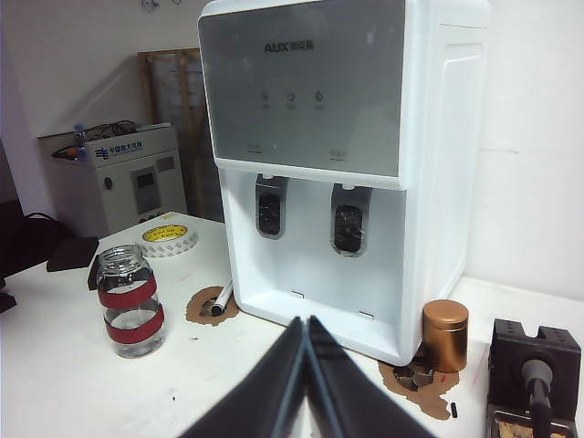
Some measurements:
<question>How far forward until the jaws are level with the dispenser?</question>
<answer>303 mm.</answer>
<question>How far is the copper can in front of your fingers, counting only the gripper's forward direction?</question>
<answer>252 mm.</answer>
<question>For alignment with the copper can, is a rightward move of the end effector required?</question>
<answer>Yes.</answer>
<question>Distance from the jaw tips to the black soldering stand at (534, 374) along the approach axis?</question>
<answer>167 mm.</answer>
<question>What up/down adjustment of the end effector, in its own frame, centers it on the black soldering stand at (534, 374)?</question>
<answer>208 mm down.</answer>
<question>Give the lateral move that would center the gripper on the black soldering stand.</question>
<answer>201 mm to the right.</answer>
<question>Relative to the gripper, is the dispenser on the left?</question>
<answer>No.</answer>
